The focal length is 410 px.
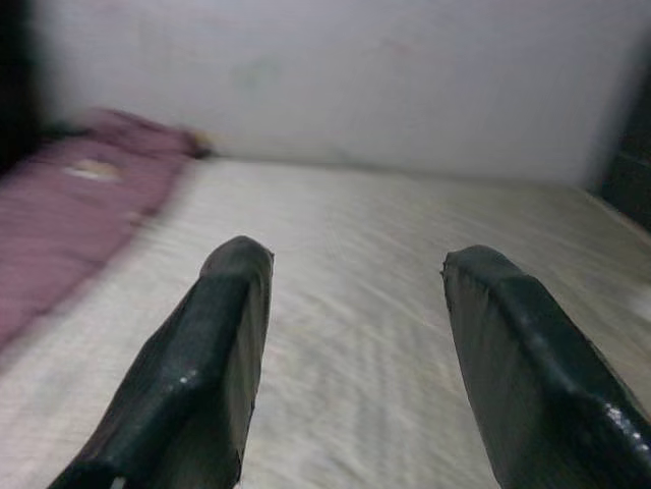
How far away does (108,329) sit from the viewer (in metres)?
0.674

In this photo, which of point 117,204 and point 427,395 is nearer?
point 427,395

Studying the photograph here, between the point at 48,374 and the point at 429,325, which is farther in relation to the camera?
the point at 429,325

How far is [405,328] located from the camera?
723 millimetres

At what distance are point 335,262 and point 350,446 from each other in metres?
0.421

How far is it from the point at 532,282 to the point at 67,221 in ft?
3.411

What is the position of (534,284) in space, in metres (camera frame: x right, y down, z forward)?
(0.038, 0.008, 0.075)

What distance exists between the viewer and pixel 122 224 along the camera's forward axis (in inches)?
36.08

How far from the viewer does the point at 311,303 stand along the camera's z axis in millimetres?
766

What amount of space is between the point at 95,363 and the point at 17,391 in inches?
3.67

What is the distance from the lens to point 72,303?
28.37 inches

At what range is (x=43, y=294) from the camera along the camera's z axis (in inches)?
27.80

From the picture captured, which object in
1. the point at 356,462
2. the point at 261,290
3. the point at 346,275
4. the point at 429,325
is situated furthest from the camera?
the point at 346,275

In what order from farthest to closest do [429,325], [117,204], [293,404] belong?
1. [117,204]
2. [429,325]
3. [293,404]

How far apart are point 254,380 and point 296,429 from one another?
0.503m

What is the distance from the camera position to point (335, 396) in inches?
23.03

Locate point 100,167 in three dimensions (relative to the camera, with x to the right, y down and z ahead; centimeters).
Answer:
(-61.9, -19.6, 114.1)

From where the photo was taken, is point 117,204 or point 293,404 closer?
point 293,404

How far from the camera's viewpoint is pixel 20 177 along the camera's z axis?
107.6 centimetres

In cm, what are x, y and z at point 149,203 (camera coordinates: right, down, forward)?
(-42.8, -8.6, 101.0)

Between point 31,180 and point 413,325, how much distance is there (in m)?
1.010

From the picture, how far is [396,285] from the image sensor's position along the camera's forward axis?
82.9 centimetres

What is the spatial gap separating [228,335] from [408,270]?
0.840 metres
